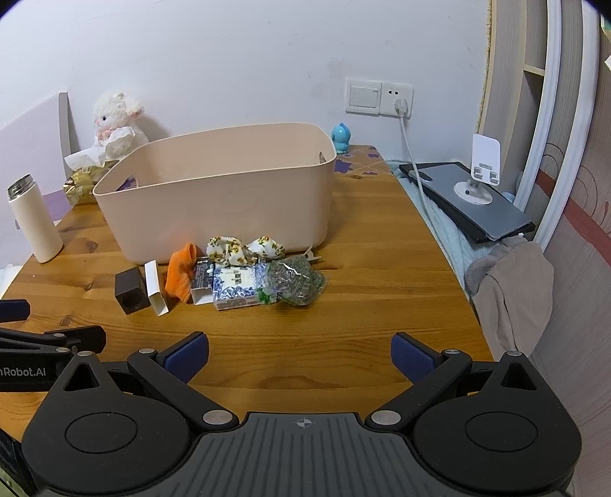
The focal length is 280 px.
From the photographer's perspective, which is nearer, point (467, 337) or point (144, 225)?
point (467, 337)

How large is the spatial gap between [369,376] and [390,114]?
2.125ft

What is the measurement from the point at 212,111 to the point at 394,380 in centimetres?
70.1

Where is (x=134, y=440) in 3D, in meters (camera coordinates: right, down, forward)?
(-0.035, 0.035, 0.043)

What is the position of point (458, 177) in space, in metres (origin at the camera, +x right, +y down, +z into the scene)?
(0.391, -0.230, 0.619)

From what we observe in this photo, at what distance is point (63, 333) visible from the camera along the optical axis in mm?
116

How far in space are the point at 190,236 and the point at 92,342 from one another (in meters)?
0.18

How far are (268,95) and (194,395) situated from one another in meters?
0.70

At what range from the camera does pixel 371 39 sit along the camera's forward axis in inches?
19.72

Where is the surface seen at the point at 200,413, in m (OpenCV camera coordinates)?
(-0.024, 0.034, 0.058)

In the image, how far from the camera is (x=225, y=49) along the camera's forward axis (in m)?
0.51

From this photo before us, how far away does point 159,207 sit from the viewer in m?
0.27

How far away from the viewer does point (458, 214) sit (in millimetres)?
522

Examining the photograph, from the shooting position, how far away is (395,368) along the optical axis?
0.23m

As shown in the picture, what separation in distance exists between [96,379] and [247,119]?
711 millimetres

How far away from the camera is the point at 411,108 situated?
2.026 feet

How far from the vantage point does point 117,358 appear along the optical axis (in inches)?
9.36

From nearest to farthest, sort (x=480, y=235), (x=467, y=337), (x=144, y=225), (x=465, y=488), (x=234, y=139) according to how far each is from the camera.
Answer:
(x=465, y=488)
(x=467, y=337)
(x=144, y=225)
(x=234, y=139)
(x=480, y=235)

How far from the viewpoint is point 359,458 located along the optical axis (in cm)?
4.5

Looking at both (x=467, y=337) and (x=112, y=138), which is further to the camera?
(x=112, y=138)

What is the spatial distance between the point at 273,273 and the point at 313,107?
1.742 feet

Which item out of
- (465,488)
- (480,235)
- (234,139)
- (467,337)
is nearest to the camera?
(465,488)

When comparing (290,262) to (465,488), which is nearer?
(465,488)
